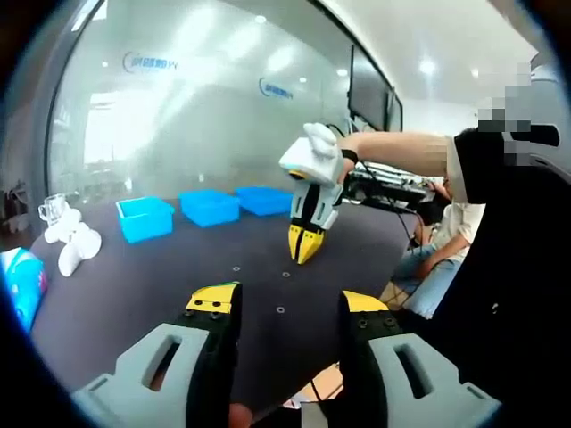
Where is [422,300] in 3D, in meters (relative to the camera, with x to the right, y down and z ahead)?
(0.616, 0.438, 0.648)

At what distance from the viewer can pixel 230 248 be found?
319 mm

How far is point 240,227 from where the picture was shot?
16.73 inches

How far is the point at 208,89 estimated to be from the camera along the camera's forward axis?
0.601 meters

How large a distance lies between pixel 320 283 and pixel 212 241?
0.220 meters

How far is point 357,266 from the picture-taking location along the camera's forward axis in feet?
0.938

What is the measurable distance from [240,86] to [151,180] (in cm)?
54.4

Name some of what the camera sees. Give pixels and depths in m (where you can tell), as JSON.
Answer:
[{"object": "wall monitor", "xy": [366, 87], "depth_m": 0.765}, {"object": "blue packet", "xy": [22, 285]}, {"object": "dark counter", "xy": [160, 267], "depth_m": 0.222}, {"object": "glass cup", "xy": [50, 211]}]

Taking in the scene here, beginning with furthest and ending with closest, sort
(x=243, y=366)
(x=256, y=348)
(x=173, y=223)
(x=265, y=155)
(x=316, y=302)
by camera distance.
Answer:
(x=265, y=155) → (x=173, y=223) → (x=316, y=302) → (x=256, y=348) → (x=243, y=366)

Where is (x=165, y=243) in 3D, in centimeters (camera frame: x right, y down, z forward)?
(-23.9, 6.9, 29.7)

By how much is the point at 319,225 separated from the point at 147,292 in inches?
10.31

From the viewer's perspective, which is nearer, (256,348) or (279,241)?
(256,348)

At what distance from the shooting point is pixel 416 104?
245.9 centimetres

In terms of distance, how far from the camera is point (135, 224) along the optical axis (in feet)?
0.872

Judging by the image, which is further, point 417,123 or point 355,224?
point 417,123

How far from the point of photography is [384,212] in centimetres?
66.9

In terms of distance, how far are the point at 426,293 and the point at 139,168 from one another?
1.308 m

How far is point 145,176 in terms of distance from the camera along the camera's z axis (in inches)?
20.84
